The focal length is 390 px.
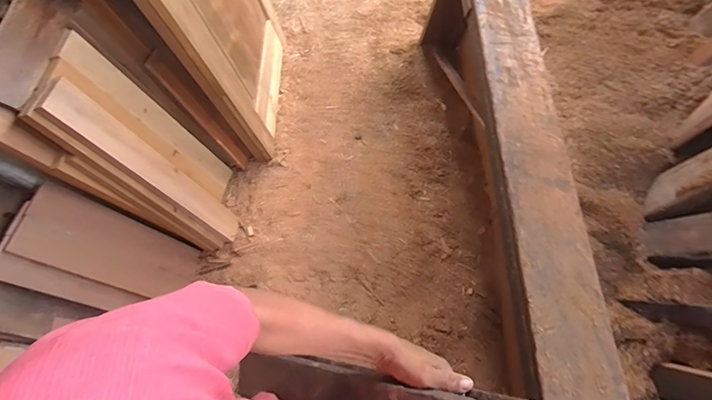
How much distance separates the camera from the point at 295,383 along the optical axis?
2.246 feet

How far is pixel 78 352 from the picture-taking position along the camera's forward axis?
0.694 ft

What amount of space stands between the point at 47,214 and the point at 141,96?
1.448 feet

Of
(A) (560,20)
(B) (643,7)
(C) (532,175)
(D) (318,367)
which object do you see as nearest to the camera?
(D) (318,367)

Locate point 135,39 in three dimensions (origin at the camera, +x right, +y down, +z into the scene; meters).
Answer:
(-0.669, -0.488, 1.191)

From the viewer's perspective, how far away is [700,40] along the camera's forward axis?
51.67 inches

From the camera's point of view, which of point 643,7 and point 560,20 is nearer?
point 643,7

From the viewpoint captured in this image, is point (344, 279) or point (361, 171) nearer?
point (344, 279)

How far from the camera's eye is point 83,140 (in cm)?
101.3

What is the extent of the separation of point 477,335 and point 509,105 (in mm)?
825

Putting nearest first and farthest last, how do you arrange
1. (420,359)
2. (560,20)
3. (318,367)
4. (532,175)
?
(420,359), (318,367), (532,175), (560,20)

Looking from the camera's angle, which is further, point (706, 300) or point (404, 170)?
point (404, 170)

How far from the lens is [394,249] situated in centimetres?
154.5

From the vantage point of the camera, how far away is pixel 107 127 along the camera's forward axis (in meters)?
1.048

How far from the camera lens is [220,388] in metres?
0.286

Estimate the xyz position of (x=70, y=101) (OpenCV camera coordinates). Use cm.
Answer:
(-69.7, -24.0, 95.7)

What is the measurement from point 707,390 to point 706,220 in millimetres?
471

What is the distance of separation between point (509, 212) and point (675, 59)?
0.967m

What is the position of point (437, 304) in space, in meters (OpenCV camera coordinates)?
(0.302, 0.388, 1.454)

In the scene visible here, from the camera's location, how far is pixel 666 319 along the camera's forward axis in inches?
45.82

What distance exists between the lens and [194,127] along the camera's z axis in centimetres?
146.5

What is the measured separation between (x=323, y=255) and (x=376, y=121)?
0.701 m

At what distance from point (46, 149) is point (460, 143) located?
4.701ft
